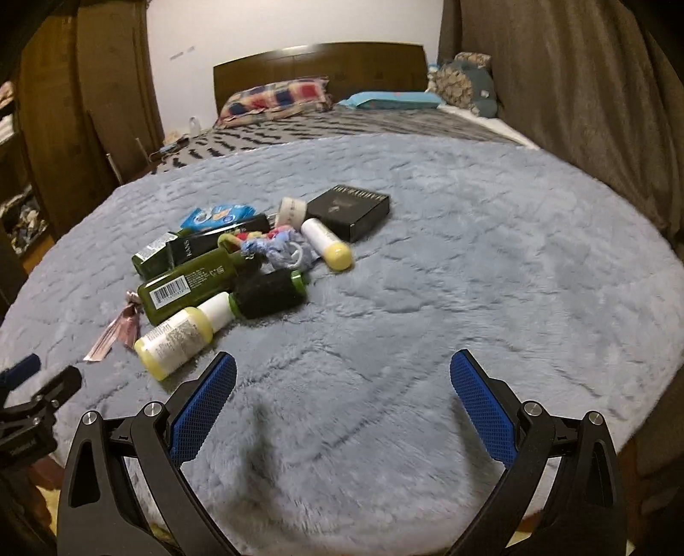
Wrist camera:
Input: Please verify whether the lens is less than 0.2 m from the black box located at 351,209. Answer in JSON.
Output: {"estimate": false}
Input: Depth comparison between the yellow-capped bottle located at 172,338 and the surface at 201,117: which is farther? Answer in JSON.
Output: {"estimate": "surface at 201,117"}
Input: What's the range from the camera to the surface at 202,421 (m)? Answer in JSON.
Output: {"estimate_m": 0.074}
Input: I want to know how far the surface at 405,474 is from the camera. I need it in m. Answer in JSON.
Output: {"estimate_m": 0.100}
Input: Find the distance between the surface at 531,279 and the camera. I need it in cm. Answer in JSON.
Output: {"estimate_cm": 17.8}
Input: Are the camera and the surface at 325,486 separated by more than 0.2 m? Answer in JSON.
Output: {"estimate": false}
